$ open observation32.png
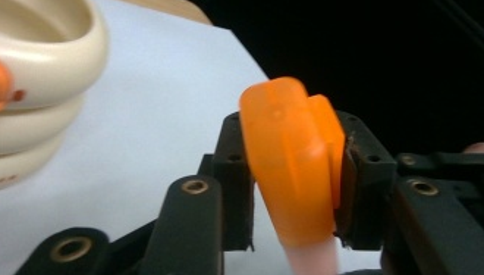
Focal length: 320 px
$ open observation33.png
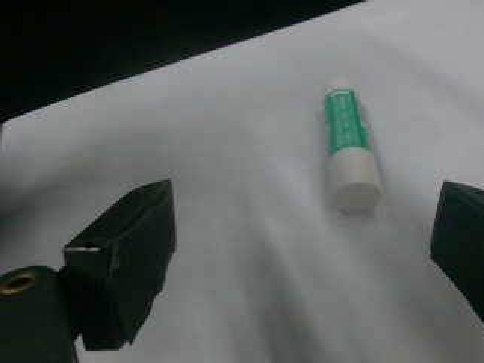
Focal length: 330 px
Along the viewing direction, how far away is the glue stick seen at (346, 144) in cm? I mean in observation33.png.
17.5 centimeters
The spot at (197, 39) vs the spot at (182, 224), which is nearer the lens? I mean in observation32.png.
the spot at (182, 224)
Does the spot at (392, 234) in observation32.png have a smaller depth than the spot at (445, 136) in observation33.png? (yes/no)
yes
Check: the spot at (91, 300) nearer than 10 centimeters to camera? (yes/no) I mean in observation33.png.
yes
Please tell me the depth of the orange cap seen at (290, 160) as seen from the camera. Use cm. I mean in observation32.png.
7.7 centimeters
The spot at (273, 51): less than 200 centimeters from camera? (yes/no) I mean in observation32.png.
yes
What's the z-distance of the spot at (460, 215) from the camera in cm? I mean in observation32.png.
6.0 centimeters
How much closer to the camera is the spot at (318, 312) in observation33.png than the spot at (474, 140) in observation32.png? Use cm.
76.0 centimeters
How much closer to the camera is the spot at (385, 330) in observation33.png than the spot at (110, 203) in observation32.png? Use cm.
8.6 centimeters
